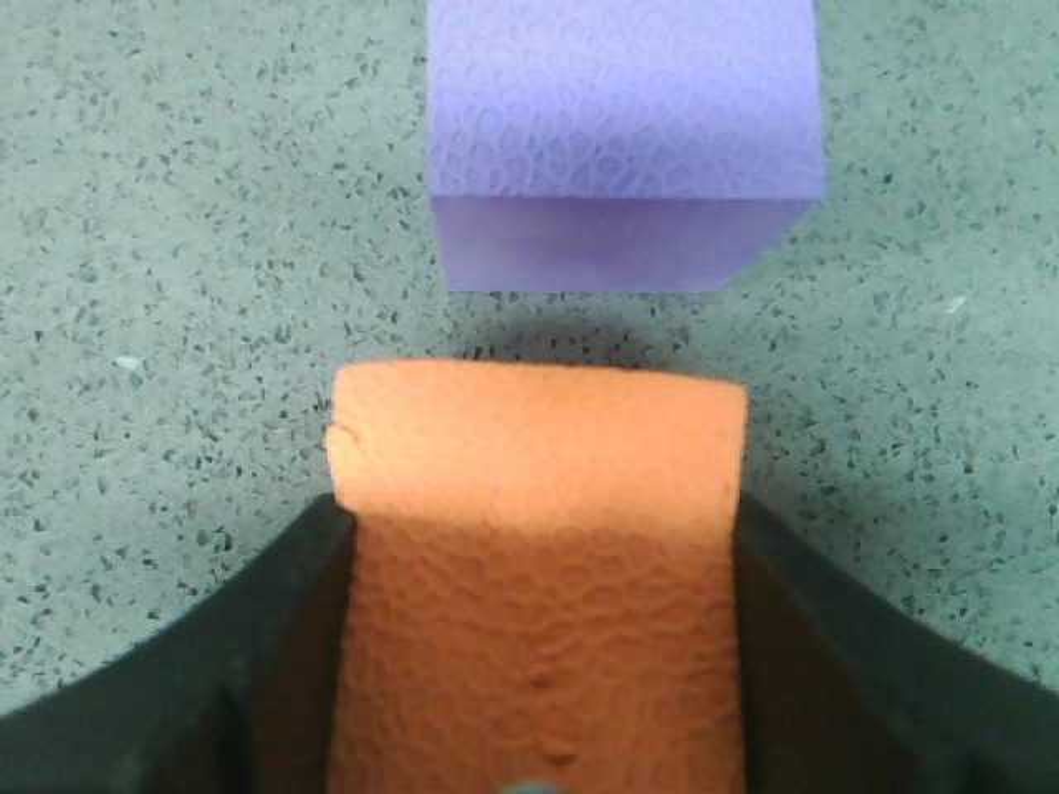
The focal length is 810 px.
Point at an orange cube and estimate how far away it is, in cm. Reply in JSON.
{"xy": [540, 546], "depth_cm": 10.1}
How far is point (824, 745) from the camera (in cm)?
7.8
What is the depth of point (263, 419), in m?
0.173
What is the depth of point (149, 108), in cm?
18.3
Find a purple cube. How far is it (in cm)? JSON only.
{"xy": [624, 141], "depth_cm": 12.3}
